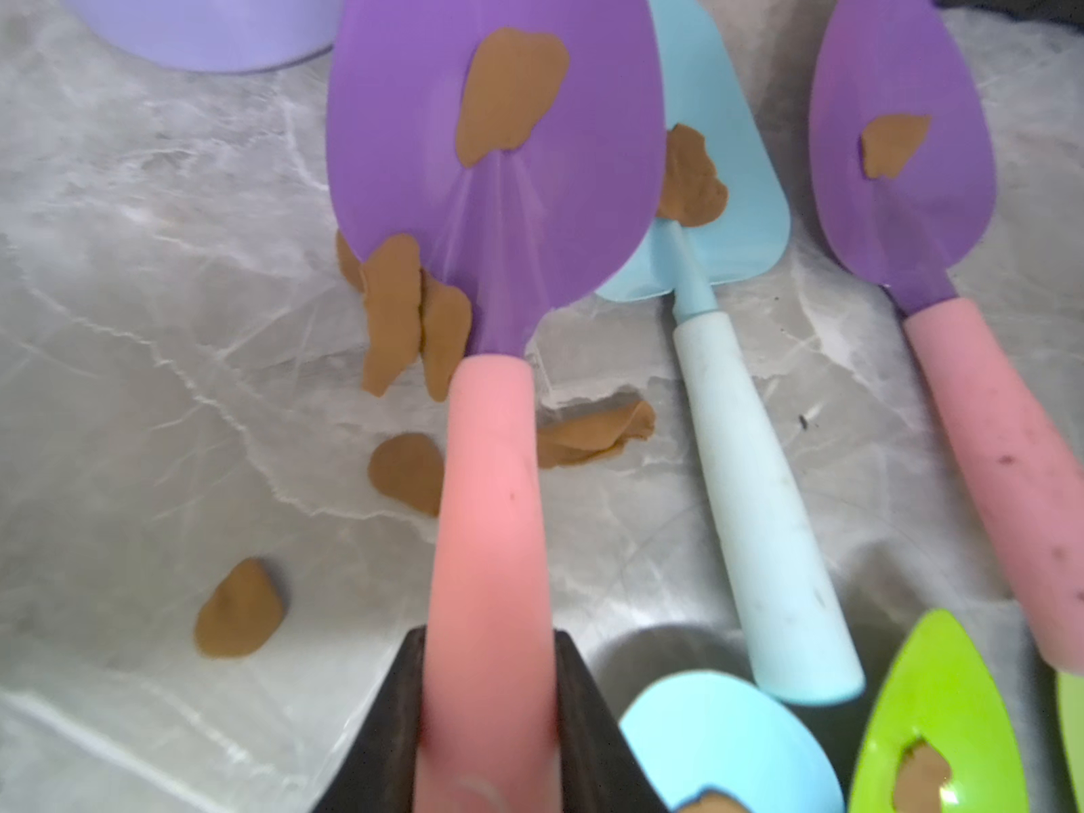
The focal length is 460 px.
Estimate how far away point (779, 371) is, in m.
0.156
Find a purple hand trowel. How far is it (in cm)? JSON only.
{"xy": [901, 227], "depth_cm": 15.6}
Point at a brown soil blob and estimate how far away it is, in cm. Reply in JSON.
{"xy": [512, 86], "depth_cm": 9.9}
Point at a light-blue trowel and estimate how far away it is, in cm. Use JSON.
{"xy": [806, 664], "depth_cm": 11.6}
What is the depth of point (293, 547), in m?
0.150
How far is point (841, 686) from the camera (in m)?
0.115
